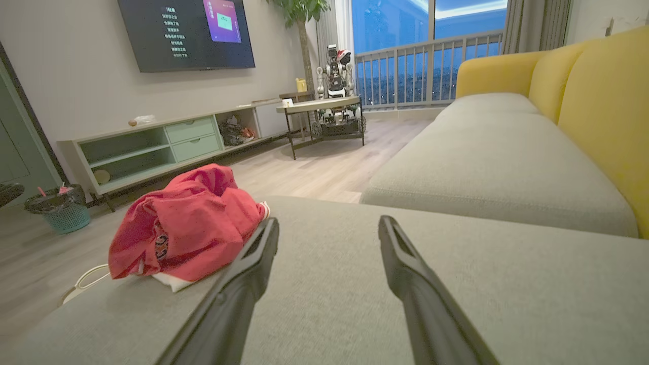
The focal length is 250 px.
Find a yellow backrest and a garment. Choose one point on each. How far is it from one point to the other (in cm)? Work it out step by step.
Yellow backrest: pixel (553, 67), depth ≈ 126.0 cm
Garment: pixel (190, 223), depth ≈ 31.9 cm
Offset in the image plane ≈ 150.1 cm
Depth offset = 126.0 − 31.9 = 94.1 cm
Straight-line distance = √(offset in the image plane² + depth offset²) = √(150.1² + 94.1²) = 177.2 cm
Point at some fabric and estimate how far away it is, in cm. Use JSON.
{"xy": [605, 107], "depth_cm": 65.2}
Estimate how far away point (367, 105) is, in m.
3.61
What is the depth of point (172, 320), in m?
0.27
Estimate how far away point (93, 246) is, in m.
1.22
